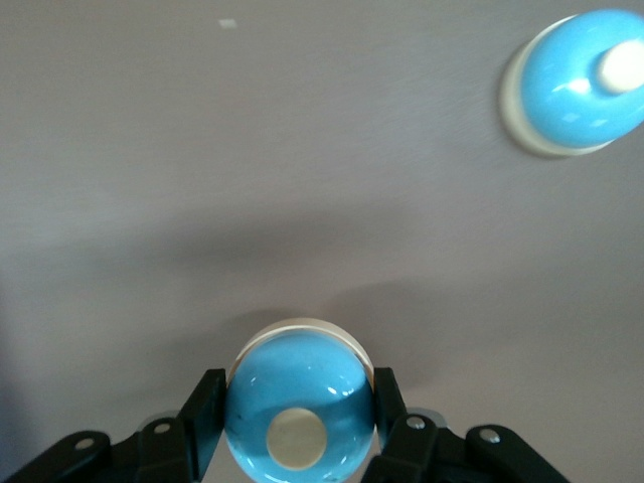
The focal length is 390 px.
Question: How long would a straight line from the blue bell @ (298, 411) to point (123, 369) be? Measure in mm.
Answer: The distance is about 149mm.

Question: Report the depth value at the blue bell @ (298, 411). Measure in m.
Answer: Looks like 0.128m.

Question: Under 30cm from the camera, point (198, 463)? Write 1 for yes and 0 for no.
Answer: 1

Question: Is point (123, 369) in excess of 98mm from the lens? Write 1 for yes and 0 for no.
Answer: 1

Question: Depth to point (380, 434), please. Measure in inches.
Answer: About 5.2in from the camera.

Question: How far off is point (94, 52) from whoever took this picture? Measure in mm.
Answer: Somewhere near 201mm.

